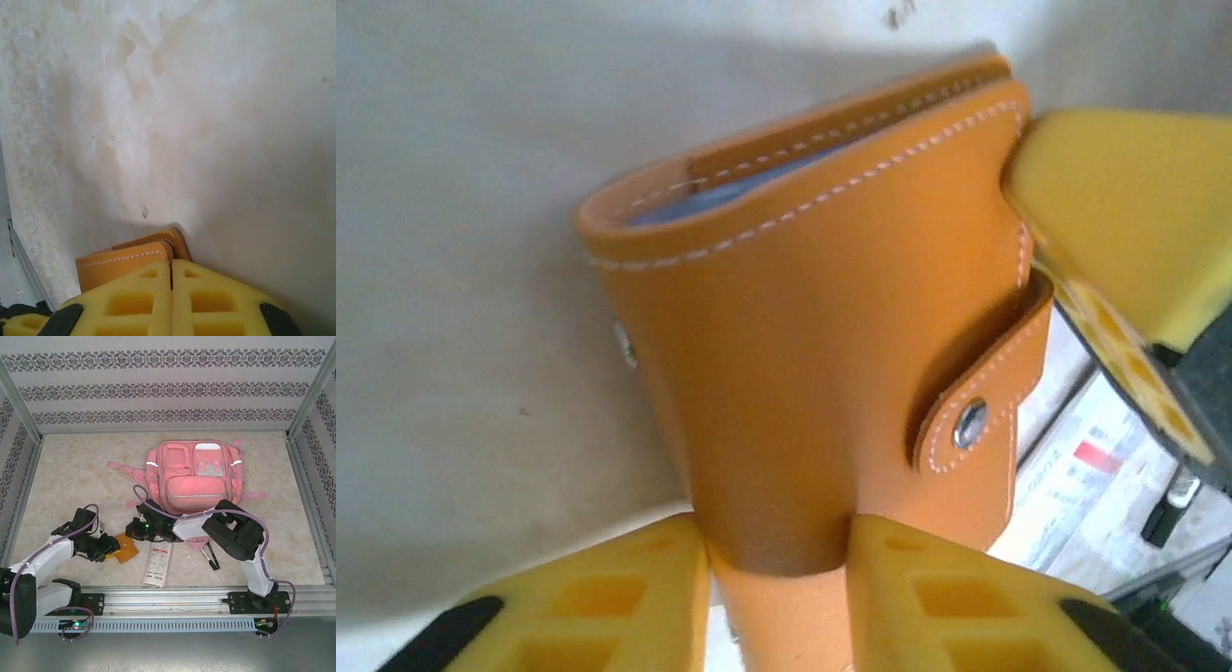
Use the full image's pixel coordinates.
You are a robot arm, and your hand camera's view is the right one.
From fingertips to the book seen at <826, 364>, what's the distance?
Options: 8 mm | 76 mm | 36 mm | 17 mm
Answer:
36 mm
